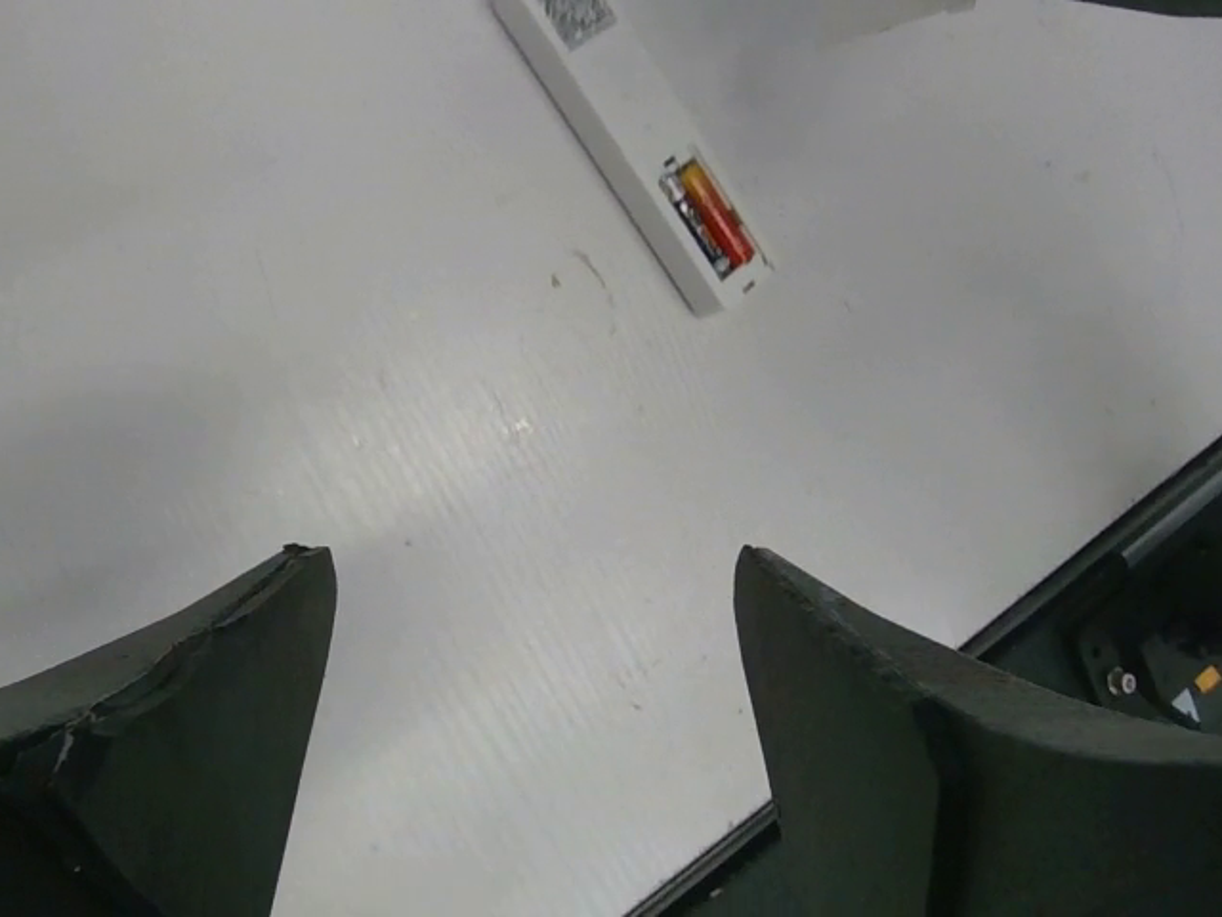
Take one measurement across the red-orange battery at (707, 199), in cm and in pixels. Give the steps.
Actual size ≈ 4.5 cm
Opposite edges: (686, 164), (746, 262)
Size in the image = √((746 - 686)² + (262 - 164)²) = 115 px
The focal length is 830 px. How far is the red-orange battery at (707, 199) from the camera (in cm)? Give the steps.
Distance from the camera = focal length × actual size / size in the image = 830 × 4.5 / 115 = 32.5 cm
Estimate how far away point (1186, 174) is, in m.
0.453
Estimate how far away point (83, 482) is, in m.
0.262
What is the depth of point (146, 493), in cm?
26.9
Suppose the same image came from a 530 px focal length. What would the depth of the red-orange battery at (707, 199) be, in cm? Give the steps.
Distance from the camera = focal length × actual size / size in the image = 530 × 4.5 / 115 = 20.7 cm
